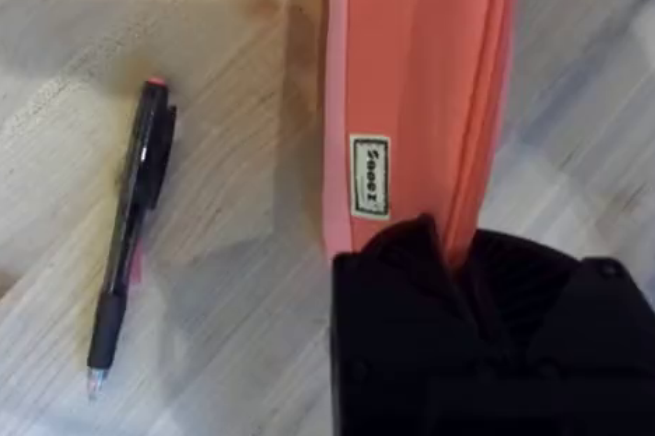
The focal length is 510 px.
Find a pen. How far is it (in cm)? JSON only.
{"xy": [128, 255], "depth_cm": 22.3}
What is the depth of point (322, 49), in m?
0.249
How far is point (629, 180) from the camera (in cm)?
33.9
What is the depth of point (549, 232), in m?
0.320
